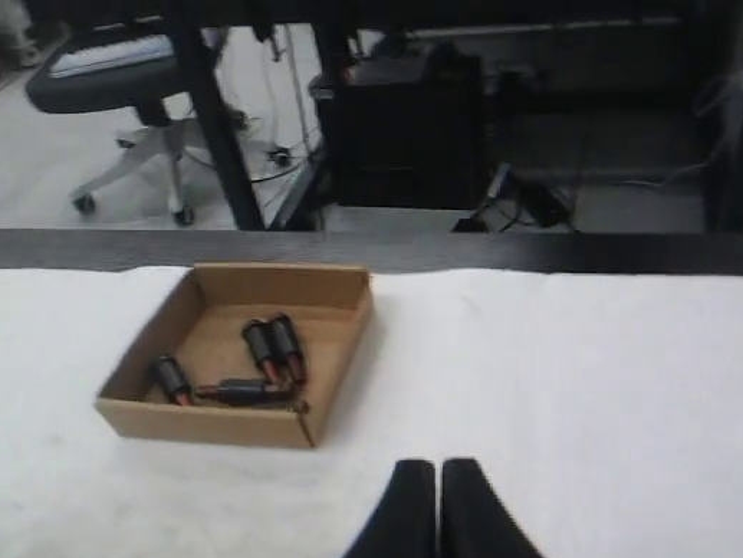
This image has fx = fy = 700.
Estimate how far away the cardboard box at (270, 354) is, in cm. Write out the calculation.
True size ≈ 16.4 cm
Edge pixels: (129, 348), (350, 358)
Size in the image = √((350 − 129)² + (358 − 348)²) = 221 px
Depth = focal length × true size ÷ size in the image = 700 × 16.4 ÷ 221 = 51.9 cm
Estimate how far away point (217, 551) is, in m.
0.418
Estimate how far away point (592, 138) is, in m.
2.060
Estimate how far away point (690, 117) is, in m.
2.092
